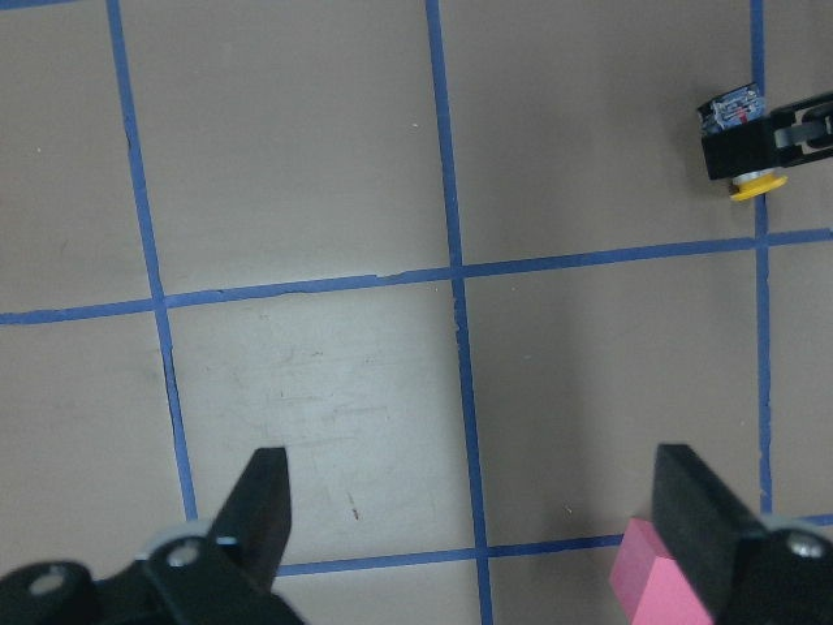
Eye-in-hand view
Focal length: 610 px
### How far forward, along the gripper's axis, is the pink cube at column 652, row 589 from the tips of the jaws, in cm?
24.7 centimeters

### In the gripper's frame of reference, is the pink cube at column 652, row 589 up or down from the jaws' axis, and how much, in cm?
down 21.9 centimeters

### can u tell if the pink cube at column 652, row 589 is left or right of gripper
right

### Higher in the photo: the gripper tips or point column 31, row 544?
the gripper tips

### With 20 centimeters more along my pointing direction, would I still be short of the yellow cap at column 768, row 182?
yes

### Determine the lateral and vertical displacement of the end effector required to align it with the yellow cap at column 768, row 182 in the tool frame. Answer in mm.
right 227 millimeters, up 71 millimeters

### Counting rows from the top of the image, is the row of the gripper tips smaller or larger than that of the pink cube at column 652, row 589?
smaller

